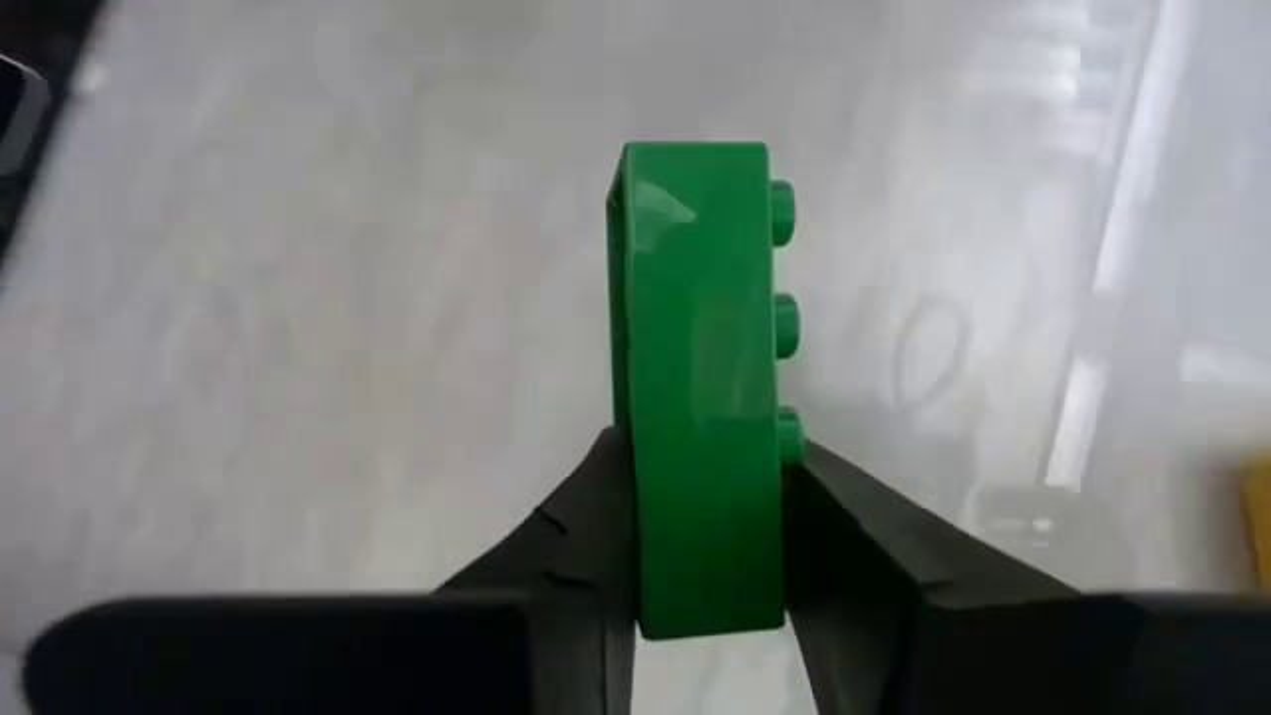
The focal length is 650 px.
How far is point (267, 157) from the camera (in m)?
0.22
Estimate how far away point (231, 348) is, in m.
0.21
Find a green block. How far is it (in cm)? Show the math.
Location: (704, 328)
Edges: (698, 143), (714, 632)
Apparent size = sqrt((714 - 698)^2 + (632 - 143)^2) = 489 px
Actual size ≈ 6.5 cm
Depth = focal length * actual size / apparent size = 650 * 6.5 / 489 = 8.6 cm
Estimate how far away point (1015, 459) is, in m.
0.15
